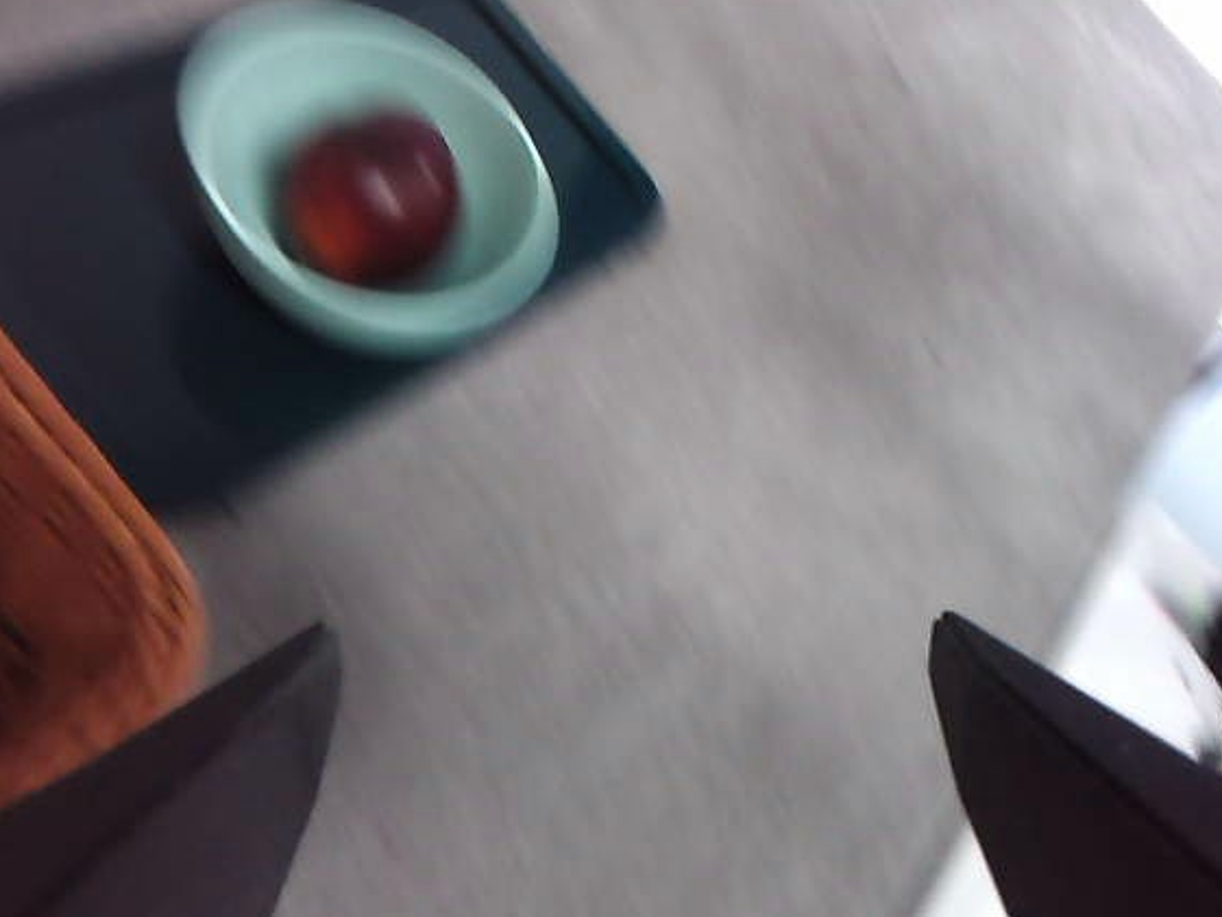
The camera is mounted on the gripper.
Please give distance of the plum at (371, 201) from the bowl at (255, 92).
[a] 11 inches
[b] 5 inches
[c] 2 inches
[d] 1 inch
c
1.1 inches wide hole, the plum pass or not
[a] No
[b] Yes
a
